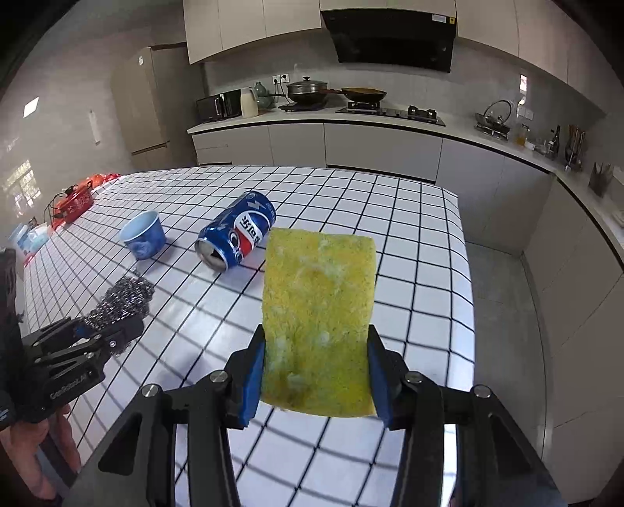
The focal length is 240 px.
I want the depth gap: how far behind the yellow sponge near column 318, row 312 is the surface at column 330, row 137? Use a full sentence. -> The depth of the surface at column 330, row 137 exceeds that of the yellow sponge near column 318, row 312 by 51.0 in.
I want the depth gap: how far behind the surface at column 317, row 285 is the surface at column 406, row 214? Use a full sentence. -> The depth of the surface at column 406, row 214 exceeds that of the surface at column 317, row 285 by 9.2 in.
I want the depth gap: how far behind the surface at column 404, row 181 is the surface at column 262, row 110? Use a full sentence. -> The depth of the surface at column 262, row 110 exceeds that of the surface at column 404, row 181 by 48.3 in.
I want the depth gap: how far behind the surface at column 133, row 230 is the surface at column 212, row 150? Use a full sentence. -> The depth of the surface at column 212, row 150 exceeds that of the surface at column 133, row 230 by 57.9 in.
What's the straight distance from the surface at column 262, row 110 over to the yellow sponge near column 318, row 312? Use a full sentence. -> The estimated distance from the yellow sponge near column 318, row 312 to the surface at column 262, row 110 is 82.6 in.
